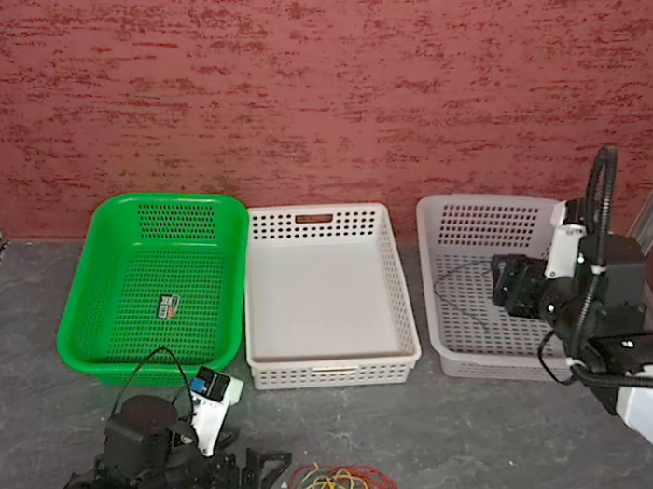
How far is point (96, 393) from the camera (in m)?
1.04
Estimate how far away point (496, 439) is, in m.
0.99
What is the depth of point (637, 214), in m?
1.24
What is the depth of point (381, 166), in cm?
115.0
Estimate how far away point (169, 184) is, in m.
1.18
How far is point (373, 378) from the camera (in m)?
1.04
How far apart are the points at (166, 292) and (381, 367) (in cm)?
39.8
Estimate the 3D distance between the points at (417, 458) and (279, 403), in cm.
21.9
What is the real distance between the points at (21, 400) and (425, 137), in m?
0.76
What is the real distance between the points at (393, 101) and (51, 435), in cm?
72.2
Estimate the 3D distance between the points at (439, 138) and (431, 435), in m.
0.48
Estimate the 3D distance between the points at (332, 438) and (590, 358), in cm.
43.8
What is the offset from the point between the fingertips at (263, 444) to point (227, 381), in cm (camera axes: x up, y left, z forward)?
8.7, 3.8, -7.9
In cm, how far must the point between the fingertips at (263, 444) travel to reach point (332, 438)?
18.3
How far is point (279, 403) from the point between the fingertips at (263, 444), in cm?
19.4
